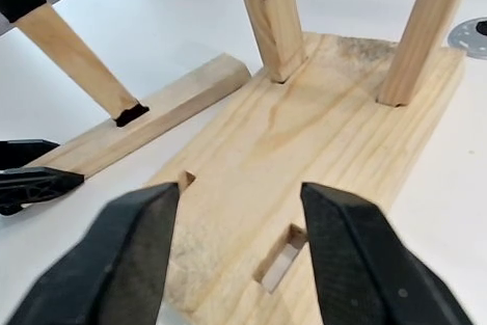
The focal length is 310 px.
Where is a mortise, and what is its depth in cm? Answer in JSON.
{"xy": [274, 265], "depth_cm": 15.9}
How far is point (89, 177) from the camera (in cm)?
27.3
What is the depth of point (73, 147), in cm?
28.3
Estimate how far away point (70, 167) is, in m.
0.268
